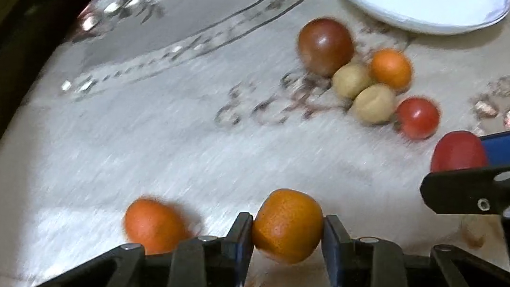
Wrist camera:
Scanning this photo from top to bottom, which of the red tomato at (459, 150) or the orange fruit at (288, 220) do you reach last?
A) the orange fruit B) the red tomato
A)
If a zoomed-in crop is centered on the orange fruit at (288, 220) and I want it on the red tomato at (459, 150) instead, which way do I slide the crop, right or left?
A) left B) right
B)
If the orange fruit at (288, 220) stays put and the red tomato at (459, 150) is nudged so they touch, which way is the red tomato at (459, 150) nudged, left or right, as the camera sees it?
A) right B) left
B)
